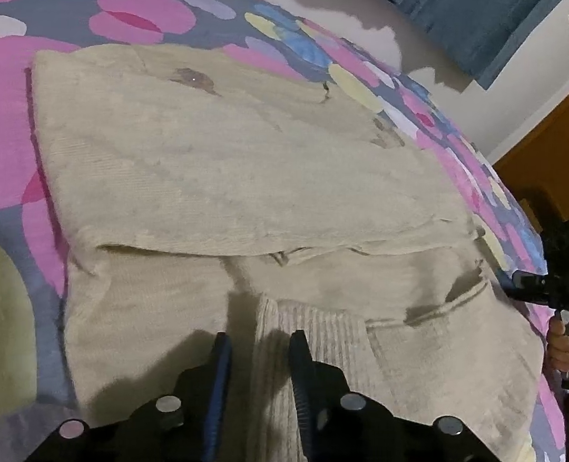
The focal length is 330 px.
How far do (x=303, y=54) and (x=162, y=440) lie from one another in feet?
1.596

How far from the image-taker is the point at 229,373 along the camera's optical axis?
0.101 m

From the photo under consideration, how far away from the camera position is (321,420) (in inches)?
2.77

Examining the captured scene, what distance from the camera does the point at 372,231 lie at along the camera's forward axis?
8.49 inches

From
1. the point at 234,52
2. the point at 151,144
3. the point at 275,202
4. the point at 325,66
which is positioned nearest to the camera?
the point at 151,144

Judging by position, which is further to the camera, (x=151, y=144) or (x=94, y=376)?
(x=151, y=144)

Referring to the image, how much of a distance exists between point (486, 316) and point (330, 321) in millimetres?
181

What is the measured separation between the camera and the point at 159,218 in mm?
125

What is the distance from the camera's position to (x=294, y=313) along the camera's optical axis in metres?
0.133

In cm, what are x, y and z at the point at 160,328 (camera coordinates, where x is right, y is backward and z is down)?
(-4.4, -10.5, 3.5)

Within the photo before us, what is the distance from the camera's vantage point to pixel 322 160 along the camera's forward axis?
244mm

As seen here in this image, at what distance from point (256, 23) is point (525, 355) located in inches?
22.39

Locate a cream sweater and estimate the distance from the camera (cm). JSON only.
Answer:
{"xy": [231, 171], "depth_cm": 17.3}

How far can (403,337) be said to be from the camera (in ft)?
0.544

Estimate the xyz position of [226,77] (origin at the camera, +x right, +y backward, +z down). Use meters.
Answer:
(-0.049, -0.261, -0.138)

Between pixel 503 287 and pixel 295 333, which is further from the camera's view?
pixel 503 287

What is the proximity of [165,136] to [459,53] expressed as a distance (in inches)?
42.36

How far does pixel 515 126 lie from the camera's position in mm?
1838
